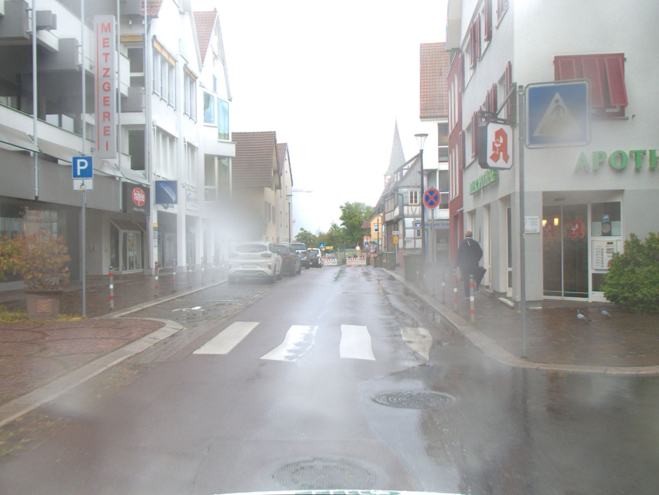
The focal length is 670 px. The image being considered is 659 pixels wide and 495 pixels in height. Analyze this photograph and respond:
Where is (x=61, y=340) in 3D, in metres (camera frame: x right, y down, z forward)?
(-4.13, 1.36, 10.15)

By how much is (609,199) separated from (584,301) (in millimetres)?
2182

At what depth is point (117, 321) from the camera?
12.4 meters

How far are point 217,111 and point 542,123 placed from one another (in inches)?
1270

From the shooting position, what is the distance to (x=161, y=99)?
31.1m

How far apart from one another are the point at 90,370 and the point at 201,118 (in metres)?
31.8

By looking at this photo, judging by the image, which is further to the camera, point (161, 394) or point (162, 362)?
point (162, 362)

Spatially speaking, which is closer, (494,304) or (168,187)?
(494,304)

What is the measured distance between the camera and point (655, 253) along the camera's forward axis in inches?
533

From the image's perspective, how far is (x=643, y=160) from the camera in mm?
14011

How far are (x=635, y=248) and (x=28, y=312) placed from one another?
11.9m

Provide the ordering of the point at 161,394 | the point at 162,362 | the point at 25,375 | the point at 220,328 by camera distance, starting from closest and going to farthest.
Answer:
the point at 161,394 < the point at 25,375 < the point at 162,362 < the point at 220,328

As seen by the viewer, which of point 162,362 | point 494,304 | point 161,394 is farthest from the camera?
point 494,304

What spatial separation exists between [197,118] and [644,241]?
28.2 m

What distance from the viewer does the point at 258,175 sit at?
55896mm

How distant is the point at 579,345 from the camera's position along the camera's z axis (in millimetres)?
9124

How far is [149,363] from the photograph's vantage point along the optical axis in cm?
849

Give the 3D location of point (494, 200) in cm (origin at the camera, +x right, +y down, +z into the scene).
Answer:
(432, -118, 1760)

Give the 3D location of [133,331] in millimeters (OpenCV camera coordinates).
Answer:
(-3348, 1354, 11263)

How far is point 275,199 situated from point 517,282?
49.8m

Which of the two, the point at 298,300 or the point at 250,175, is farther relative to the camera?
the point at 250,175

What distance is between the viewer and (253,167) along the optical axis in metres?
56.6

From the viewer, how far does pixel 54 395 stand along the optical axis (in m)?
6.52
